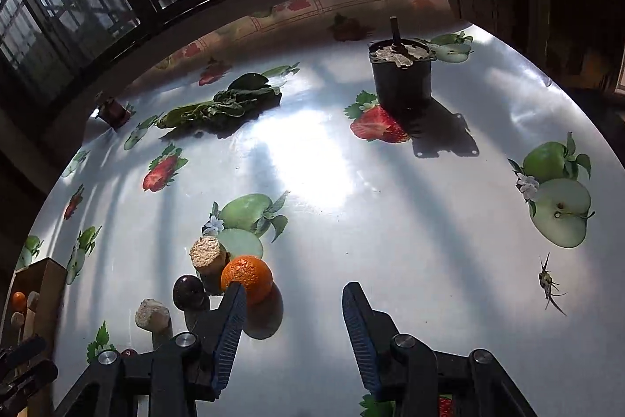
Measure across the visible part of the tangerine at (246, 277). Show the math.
Physical size ≈ 3.1 cm
Edge pixels: (225, 266), (270, 290)
Size in the image = √((270 - 225)² + (290 - 266)²) = 51 px
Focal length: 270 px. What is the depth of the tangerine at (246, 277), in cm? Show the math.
Depth = focal length · physical size / size in the image = 270 · 3.1 / 51 = 16.4 cm
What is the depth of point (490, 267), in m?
0.13
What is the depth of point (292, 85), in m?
0.32
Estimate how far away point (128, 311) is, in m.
0.20
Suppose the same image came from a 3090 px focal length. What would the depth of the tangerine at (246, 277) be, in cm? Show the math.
Depth = focal length · physical size / size in the image = 3090 · 3.1 / 51 = 187.8 cm
